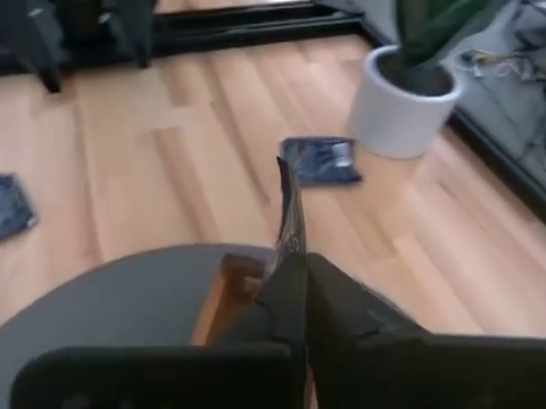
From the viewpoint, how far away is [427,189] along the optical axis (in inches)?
14.30

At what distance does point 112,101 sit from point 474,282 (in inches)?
15.47

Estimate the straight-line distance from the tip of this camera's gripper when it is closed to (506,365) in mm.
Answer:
75

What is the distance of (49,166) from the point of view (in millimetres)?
333

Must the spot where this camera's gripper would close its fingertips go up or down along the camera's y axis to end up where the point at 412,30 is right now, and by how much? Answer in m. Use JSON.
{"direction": "up", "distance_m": 0.163}

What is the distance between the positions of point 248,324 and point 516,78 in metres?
2.609

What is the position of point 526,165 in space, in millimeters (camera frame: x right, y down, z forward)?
(255, -39, 373)

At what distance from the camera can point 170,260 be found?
0.936 feet

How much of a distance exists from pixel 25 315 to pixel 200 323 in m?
0.134

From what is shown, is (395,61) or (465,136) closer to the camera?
(395,61)

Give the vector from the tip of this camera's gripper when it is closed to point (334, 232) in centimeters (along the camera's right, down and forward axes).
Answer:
(4.4, 0.5, 21.1)

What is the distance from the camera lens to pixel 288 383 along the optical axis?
0.035 meters

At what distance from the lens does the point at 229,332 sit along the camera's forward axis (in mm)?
62

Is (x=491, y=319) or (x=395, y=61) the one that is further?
(x=395, y=61)

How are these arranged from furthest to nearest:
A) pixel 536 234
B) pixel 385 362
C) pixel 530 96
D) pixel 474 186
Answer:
pixel 530 96 → pixel 474 186 → pixel 536 234 → pixel 385 362

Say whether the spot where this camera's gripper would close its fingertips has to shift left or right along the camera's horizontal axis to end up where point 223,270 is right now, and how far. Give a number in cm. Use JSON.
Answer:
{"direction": "left", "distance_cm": 3.9}

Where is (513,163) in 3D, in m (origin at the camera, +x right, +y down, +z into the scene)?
(0.243, -0.042, 0.374)

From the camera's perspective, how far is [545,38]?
8.172 ft

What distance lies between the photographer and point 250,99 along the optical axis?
42.3cm

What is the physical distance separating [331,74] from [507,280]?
30.6 centimetres

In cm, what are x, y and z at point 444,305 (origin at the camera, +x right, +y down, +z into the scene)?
(13.3, 7.9, 28.8)

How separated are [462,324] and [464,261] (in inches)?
2.31

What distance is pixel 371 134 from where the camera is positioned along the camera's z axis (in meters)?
0.375

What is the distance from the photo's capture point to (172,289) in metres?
0.271

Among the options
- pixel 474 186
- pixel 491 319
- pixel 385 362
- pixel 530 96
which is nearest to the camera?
pixel 385 362

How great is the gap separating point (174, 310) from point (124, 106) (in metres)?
0.241
